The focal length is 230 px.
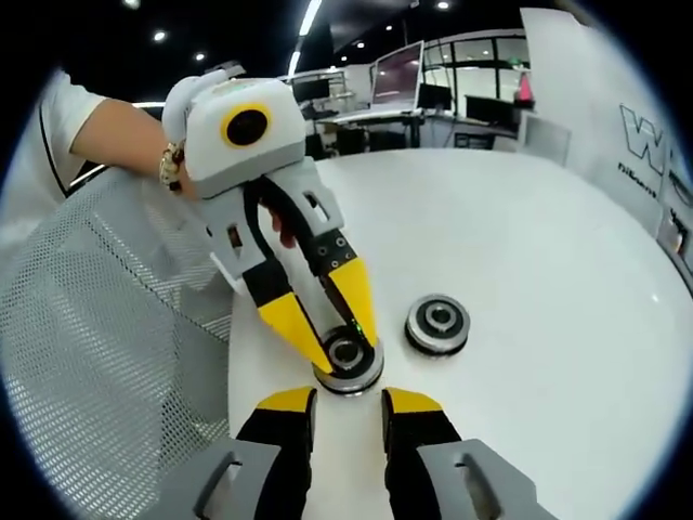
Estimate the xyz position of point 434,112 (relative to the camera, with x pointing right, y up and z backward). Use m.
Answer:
(0.968, 1.842, -1.989)

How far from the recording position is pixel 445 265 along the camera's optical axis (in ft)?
0.656

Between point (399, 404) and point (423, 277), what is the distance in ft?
0.411

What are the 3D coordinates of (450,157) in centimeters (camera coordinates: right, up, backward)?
(26.2, 30.2, -49.5)

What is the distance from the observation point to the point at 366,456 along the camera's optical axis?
0.312 ft

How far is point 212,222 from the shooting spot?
4.66 inches

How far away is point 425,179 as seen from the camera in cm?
37.1

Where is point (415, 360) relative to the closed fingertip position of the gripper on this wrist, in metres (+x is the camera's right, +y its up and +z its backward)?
(0.039, 0.006, -0.012)

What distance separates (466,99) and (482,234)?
360.6cm

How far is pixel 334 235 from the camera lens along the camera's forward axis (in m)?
0.130

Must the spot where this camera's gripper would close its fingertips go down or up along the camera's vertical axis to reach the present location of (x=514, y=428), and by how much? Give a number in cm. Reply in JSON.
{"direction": "down", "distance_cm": 3.2}

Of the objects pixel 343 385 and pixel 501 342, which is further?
pixel 501 342

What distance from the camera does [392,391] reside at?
0.100 metres

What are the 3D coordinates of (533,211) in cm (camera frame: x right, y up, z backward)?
(29.9, 10.2, -27.4)

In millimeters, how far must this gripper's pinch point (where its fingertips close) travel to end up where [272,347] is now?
67

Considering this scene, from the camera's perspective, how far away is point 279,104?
9.6 centimetres

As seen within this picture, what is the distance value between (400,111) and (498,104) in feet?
8.856

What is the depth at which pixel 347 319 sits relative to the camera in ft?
0.450

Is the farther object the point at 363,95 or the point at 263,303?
the point at 363,95

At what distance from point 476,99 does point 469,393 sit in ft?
11.755

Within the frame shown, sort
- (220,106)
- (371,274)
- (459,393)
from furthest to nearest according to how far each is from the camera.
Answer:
(371,274) → (459,393) → (220,106)

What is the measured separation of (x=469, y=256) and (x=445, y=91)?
2.798 meters

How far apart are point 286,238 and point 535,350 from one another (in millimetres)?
211

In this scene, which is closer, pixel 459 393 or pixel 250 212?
pixel 459 393

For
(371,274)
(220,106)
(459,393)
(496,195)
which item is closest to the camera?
(220,106)

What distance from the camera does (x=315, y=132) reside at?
327.6cm

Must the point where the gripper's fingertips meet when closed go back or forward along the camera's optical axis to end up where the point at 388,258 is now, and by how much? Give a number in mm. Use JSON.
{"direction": "forward", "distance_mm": 89}
